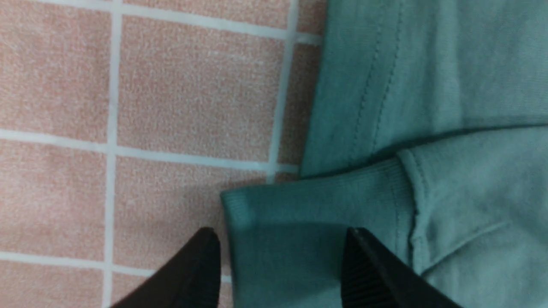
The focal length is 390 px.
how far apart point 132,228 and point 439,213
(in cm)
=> 9.8
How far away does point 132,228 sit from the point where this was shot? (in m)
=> 0.122
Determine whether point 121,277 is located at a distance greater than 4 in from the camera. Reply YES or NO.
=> YES
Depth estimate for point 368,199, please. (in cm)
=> 12.0
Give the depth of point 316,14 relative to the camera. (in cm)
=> 11.0
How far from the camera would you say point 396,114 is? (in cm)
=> 11.8
